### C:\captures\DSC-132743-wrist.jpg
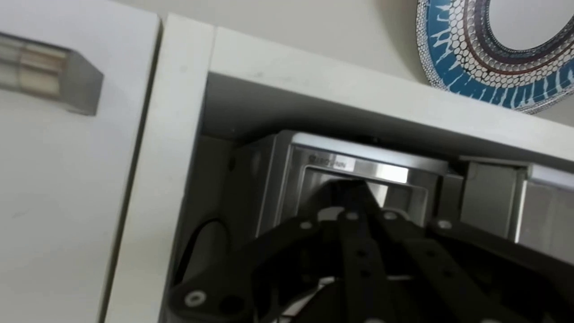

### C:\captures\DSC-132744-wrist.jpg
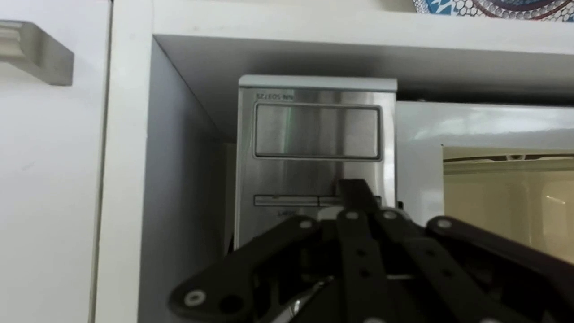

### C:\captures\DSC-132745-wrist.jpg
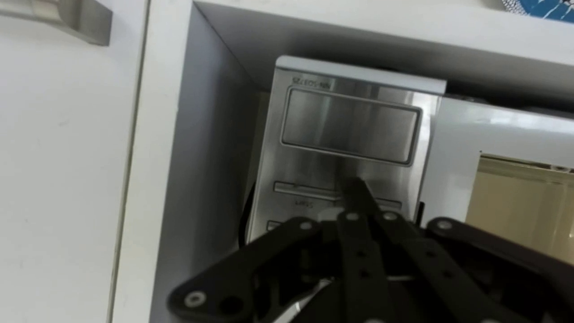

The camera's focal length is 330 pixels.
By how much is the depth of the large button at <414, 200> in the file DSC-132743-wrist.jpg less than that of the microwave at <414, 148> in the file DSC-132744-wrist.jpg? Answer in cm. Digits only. 4.2
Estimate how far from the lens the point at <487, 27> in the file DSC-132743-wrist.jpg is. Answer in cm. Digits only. 53.2
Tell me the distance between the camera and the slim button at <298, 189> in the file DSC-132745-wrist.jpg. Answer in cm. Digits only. 17.1
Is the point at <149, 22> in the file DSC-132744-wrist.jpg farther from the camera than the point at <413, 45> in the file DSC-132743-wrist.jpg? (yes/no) no
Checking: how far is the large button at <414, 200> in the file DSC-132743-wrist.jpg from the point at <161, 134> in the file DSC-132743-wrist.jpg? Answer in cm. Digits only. 12.4
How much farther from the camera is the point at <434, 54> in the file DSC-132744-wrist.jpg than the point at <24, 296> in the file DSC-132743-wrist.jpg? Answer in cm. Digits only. 6.1
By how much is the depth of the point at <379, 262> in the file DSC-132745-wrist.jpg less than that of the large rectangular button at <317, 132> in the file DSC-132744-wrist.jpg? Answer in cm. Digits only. 8.1
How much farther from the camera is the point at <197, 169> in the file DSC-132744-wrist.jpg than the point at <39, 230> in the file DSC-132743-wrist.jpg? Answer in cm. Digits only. 17.5
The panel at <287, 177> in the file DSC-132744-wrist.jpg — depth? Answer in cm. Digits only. 17.3
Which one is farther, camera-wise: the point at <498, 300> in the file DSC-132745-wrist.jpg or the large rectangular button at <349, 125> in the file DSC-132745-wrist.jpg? large rectangular button at <349, 125> in the file DSC-132745-wrist.jpg
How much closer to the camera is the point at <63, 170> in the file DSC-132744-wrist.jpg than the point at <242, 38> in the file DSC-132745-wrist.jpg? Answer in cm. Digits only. 4.7
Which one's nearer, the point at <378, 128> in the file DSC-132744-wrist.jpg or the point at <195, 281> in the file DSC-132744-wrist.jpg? point at <195, 281> in the file DSC-132744-wrist.jpg
